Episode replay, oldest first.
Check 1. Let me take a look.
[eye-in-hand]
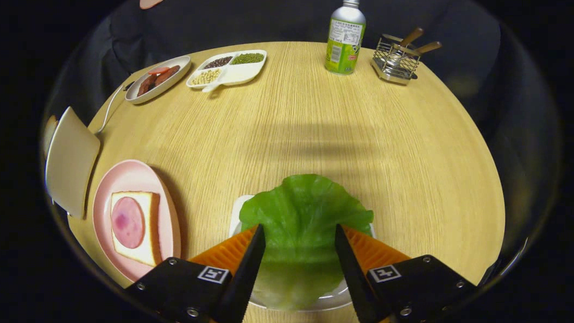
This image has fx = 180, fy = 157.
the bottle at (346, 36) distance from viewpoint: 21.4 cm
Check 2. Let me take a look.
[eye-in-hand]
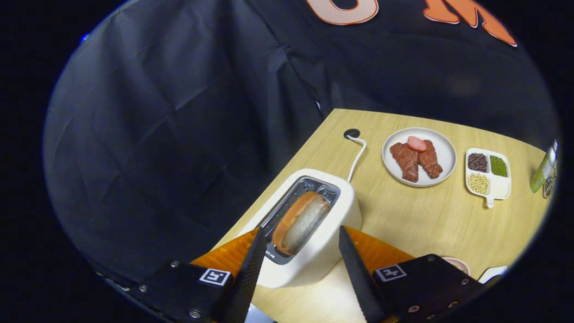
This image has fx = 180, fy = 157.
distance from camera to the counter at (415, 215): 30.2 cm
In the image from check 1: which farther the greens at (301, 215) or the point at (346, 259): the greens at (301, 215)
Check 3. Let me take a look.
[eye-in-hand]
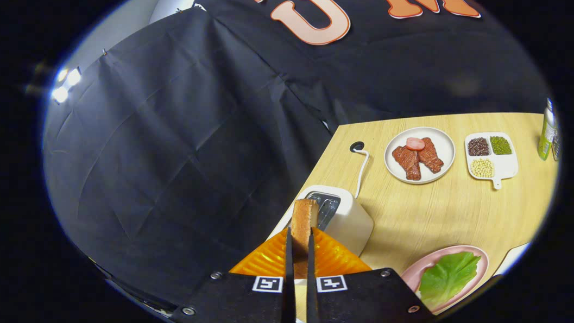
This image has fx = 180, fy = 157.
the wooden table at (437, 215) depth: 27.5 cm
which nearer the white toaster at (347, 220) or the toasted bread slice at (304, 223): the toasted bread slice
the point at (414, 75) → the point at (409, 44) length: 15.6 cm
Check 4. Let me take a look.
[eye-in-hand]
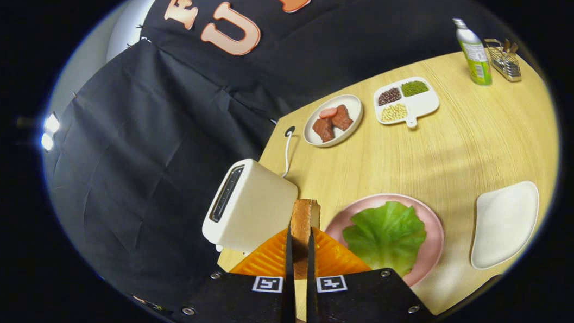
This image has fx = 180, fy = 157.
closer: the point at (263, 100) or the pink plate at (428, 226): the pink plate at (428, 226)
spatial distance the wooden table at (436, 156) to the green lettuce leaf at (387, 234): 18.4 cm
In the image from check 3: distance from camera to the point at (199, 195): 78.2 cm
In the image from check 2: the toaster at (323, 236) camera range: 20.6 cm
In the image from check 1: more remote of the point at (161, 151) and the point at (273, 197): the point at (161, 151)
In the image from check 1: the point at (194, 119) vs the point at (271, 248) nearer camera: the point at (271, 248)
